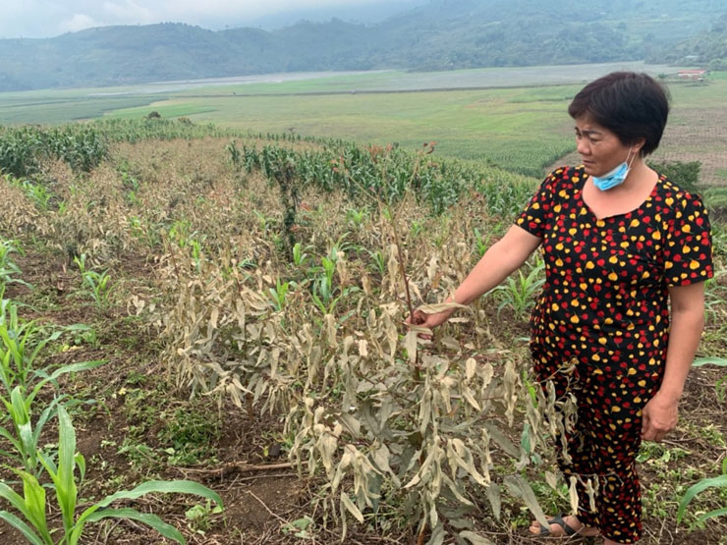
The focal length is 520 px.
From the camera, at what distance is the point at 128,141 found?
1792cm

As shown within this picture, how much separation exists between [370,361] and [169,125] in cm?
2847

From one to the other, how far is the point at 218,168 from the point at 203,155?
166 cm

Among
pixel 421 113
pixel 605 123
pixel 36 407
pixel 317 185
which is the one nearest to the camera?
pixel 605 123

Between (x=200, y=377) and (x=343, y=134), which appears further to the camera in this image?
(x=343, y=134)

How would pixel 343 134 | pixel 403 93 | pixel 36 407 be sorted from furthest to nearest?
pixel 403 93 > pixel 343 134 > pixel 36 407

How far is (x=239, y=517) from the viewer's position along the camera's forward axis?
221 cm

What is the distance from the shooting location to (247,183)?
31.5 ft

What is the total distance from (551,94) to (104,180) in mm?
62418

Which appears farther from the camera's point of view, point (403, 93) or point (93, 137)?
point (403, 93)

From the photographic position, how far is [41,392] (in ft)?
10.4

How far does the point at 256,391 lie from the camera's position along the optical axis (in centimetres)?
223

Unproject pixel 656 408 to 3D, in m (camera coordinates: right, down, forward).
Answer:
(0.94, 0.43, 1.66)

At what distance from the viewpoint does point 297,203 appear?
7125 mm

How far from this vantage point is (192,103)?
7238 cm

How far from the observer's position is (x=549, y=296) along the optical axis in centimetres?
185

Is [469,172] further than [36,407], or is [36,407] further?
[469,172]

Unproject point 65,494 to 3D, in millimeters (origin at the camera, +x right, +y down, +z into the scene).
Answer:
(-965, 719, 1680)

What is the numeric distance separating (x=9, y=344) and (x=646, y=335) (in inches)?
118

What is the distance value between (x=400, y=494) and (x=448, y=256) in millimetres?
1738

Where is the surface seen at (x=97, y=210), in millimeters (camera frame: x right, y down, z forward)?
(-3103, -723, 6059)

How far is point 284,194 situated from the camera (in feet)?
22.2

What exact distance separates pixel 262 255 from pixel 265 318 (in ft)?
9.33
